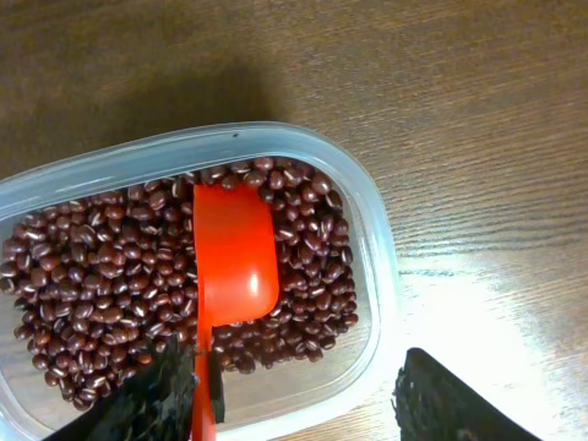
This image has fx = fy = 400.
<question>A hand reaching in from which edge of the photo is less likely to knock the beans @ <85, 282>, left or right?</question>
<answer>right</answer>
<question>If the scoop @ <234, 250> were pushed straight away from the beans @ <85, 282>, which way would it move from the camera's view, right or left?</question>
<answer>right</answer>
